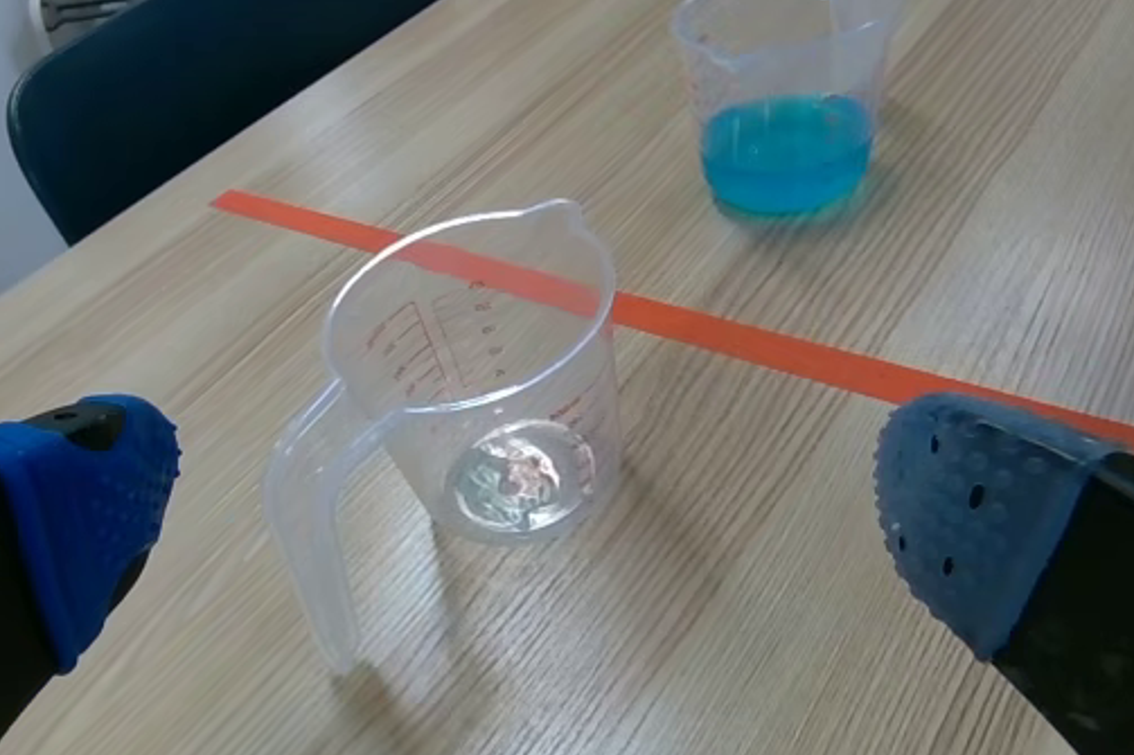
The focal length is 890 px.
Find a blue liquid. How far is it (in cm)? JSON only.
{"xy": [778, 154], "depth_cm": 38.4}
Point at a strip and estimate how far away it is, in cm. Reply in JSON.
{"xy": [869, 377], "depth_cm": 32.6}
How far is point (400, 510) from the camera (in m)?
0.338
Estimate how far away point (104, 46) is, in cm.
66.6
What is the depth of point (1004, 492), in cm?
8.4
